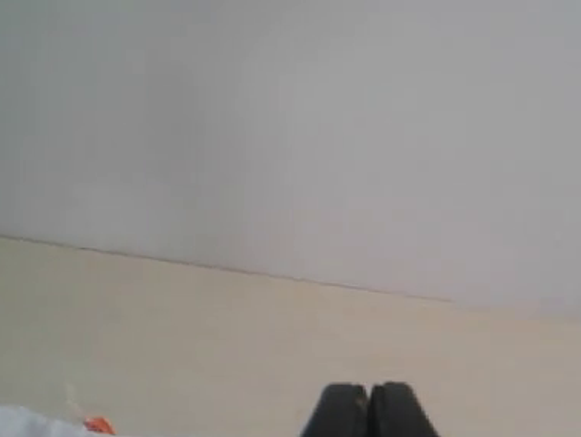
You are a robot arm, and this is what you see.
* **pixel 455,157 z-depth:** 0.639m
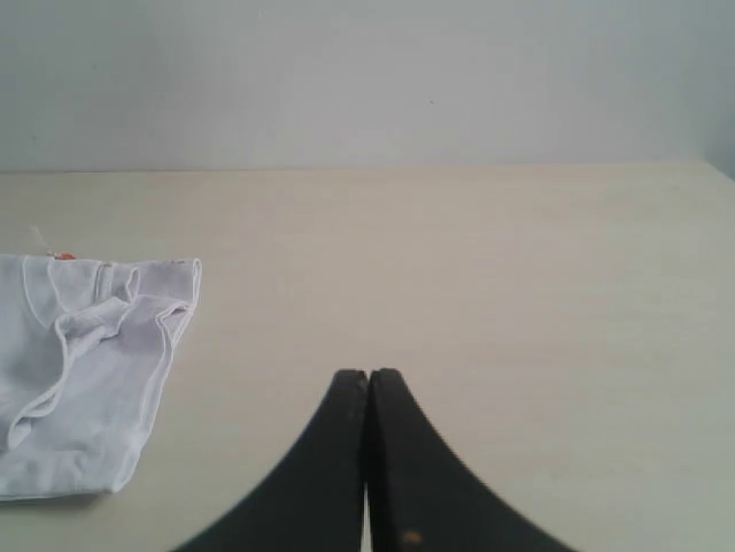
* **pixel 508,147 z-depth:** 0.672m
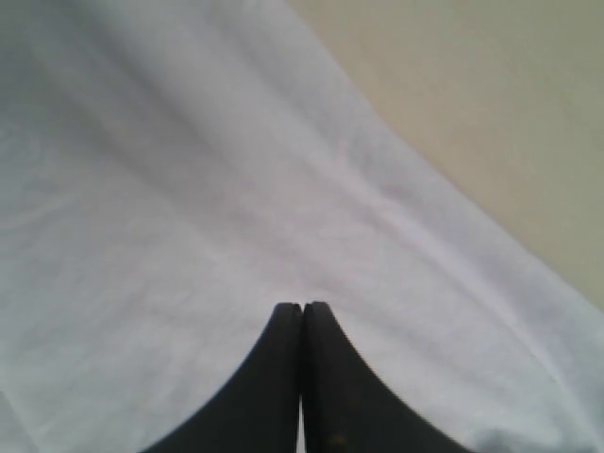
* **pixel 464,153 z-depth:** 0.197m
